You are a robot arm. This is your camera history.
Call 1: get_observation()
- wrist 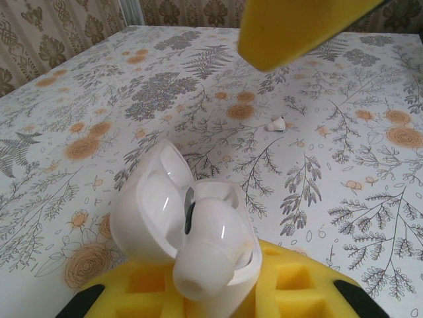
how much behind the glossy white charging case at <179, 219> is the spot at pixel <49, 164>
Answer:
25.8 centimetres
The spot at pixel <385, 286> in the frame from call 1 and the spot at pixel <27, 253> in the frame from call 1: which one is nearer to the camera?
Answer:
the spot at pixel <385, 286> in the frame from call 1
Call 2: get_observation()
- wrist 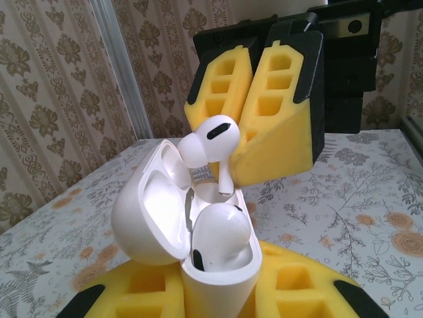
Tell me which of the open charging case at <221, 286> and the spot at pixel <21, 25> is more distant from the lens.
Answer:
the spot at pixel <21, 25>
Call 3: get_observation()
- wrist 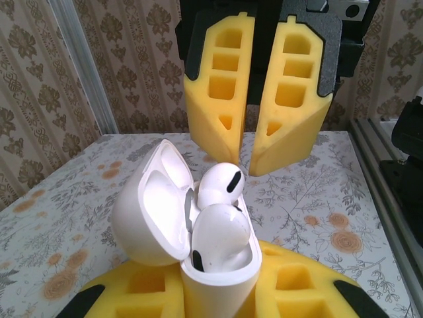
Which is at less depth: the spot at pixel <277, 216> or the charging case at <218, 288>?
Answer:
the charging case at <218, 288>
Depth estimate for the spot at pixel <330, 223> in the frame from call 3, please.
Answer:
38.0 centimetres
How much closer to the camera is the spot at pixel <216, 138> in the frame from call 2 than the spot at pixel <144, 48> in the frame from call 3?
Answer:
60.7 centimetres
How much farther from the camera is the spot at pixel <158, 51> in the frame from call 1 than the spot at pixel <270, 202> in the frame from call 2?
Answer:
15.7 centimetres
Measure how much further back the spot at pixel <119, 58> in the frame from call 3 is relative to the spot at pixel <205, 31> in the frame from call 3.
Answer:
61.7 centimetres
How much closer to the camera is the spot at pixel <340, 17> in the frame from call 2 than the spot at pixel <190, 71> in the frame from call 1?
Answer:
35.2 centimetres
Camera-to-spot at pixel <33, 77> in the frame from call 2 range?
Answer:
55.5 centimetres
